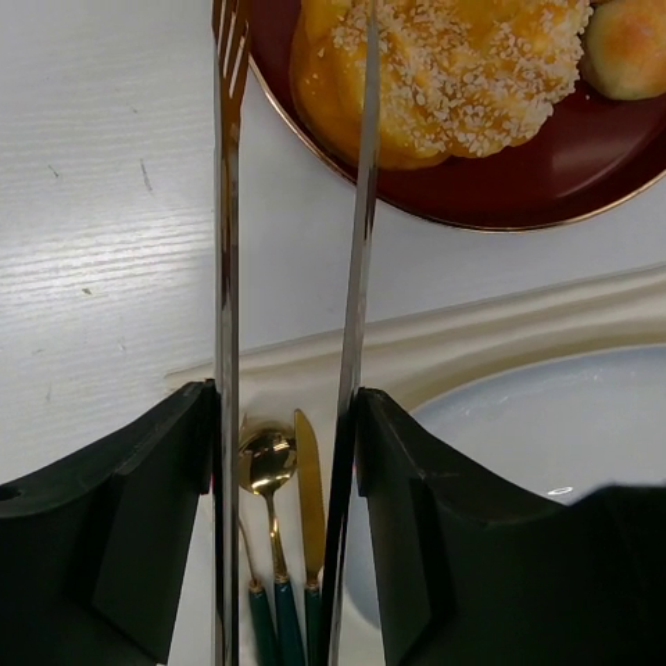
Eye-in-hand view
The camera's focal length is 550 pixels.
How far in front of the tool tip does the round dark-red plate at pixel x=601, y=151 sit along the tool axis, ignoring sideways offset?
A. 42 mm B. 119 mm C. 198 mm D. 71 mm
C.
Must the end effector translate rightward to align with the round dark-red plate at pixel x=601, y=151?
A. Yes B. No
A.
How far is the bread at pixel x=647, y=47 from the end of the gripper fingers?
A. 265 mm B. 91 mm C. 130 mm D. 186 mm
A.
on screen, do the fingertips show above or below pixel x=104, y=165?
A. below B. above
A.
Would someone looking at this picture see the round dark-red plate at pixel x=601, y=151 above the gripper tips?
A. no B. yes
B.
